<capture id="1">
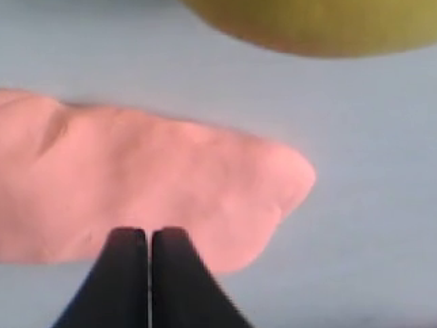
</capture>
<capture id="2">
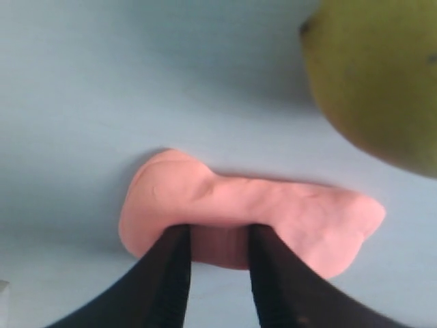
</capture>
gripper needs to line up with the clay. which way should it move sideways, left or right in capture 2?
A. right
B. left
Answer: A
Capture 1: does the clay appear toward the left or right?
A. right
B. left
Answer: B
